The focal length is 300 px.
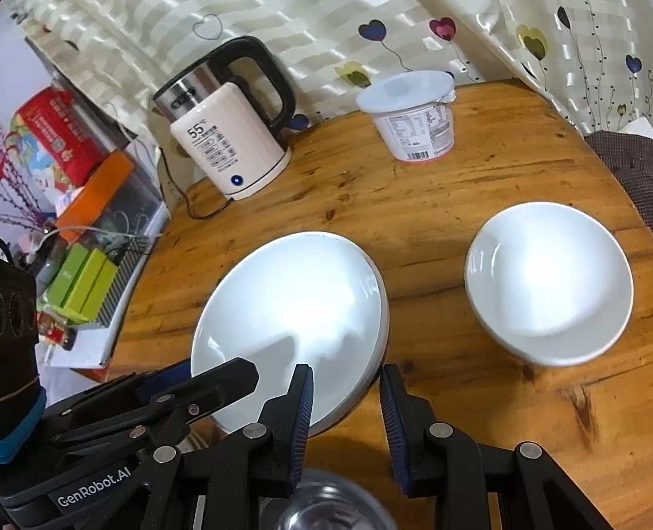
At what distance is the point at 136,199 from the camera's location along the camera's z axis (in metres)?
0.678

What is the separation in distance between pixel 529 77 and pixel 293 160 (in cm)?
42.2

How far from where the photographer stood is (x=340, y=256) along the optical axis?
0.158 m

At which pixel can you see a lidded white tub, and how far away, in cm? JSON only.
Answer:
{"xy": [417, 116], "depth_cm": 28.2}

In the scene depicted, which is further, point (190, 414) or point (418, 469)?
point (190, 414)

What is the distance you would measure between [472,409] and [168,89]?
517mm

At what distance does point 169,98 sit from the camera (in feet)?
1.156

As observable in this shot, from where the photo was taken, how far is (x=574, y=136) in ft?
0.845

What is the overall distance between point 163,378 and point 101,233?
64.6cm

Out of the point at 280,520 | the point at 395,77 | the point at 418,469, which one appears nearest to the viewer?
the point at 418,469

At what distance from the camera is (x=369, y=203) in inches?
13.17

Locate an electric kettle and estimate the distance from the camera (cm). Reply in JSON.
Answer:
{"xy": [231, 145], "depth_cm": 41.7}

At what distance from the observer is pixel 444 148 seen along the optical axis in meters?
0.323

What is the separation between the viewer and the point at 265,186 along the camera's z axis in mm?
476

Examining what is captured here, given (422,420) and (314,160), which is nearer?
(422,420)

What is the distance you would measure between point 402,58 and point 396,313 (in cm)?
48.0

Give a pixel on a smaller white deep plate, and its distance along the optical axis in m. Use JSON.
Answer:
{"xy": [548, 282], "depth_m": 0.166}

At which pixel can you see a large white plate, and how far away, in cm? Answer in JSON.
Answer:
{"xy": [290, 306], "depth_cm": 18.0}

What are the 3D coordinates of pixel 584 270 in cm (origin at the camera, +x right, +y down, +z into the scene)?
(17.2, -0.2, 14.6)

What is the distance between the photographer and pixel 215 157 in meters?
0.426

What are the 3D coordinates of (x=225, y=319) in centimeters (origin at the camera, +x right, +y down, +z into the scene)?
(-6.2, 3.2, 17.4)
